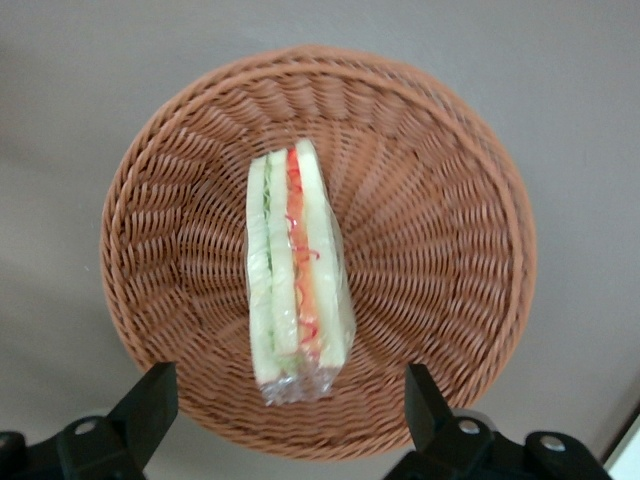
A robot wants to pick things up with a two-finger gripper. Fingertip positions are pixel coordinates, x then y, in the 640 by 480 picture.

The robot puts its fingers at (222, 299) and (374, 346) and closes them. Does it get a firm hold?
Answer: Yes

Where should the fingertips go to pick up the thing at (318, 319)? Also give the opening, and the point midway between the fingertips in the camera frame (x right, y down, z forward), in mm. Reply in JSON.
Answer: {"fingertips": [[228, 325], [374, 290]], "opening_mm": 85, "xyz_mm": [-13, 35, 216]}

